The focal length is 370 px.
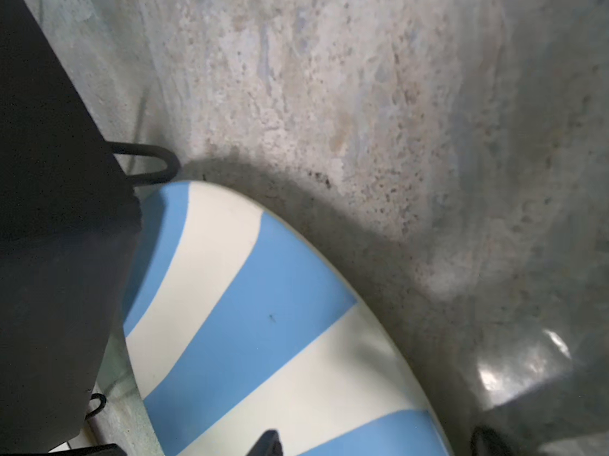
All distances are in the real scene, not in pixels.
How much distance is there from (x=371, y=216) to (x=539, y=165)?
0.042 metres

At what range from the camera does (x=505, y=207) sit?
71mm

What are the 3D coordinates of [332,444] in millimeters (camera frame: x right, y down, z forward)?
(10, 67, 119)

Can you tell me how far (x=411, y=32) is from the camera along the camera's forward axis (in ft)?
0.257

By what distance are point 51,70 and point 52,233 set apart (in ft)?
0.192

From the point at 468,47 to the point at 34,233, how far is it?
127mm

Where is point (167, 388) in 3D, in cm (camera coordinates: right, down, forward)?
(-6.7, 7.6, 19.8)

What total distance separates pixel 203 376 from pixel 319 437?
0.218 ft

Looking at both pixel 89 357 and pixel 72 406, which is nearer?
pixel 89 357

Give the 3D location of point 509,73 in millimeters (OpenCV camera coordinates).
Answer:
(39, -28, 66)

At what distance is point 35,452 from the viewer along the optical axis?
0.766ft

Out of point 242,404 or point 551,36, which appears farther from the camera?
point 242,404

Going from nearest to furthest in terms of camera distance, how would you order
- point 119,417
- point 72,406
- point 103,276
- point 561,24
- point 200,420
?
point 561,24
point 103,276
point 200,420
point 72,406
point 119,417

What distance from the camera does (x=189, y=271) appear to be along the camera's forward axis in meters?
0.154

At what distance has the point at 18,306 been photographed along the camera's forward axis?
0.136 m

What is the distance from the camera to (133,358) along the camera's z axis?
21.8 cm

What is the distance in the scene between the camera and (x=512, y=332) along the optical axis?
7.5 centimetres

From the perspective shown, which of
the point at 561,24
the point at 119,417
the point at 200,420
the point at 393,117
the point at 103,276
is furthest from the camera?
the point at 119,417

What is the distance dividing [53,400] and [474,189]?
21.9cm

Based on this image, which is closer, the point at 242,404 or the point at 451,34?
the point at 451,34

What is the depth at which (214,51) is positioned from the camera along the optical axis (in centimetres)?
12.4

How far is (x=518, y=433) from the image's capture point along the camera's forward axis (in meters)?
0.079
